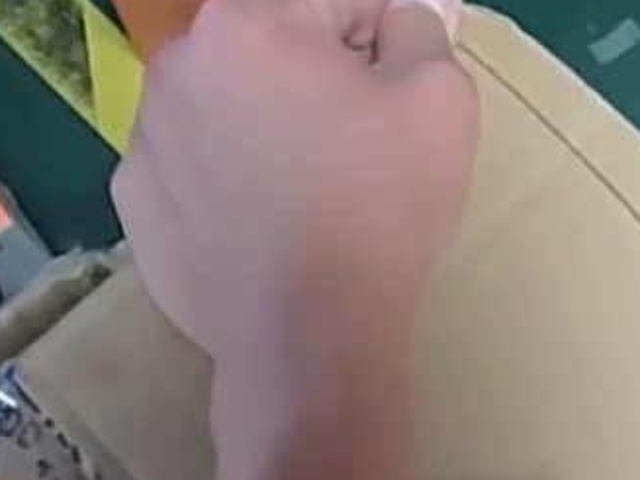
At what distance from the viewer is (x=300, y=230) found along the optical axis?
0.29m

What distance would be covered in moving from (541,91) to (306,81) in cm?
8.7

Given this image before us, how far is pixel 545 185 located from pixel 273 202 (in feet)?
0.30

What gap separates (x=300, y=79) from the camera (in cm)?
29.9

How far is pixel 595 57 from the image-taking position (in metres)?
0.64

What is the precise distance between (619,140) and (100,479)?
6.84 inches

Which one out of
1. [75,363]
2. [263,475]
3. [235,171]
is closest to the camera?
[263,475]

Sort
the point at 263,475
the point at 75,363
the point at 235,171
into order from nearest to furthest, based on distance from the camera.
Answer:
the point at 263,475 → the point at 235,171 → the point at 75,363

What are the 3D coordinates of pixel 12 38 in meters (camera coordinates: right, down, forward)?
(-0.166, -0.109, 0.659)

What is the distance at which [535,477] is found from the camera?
0.33 m

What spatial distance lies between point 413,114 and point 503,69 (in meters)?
0.07

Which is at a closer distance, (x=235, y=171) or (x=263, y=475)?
(x=263, y=475)

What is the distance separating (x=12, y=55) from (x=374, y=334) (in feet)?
1.40

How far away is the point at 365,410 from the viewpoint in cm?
28.2

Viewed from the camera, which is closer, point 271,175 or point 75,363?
point 271,175

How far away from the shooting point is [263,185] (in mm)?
297

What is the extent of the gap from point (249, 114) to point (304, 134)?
0.02 m

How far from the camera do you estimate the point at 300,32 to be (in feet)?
0.99

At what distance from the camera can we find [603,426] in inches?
12.93

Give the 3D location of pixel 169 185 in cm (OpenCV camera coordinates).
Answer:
(-4.0, -1.4, 31.9)

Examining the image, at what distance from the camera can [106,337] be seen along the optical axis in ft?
1.13

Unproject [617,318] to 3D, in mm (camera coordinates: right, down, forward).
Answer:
(83, 22, 335)

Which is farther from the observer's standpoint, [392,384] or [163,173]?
[163,173]
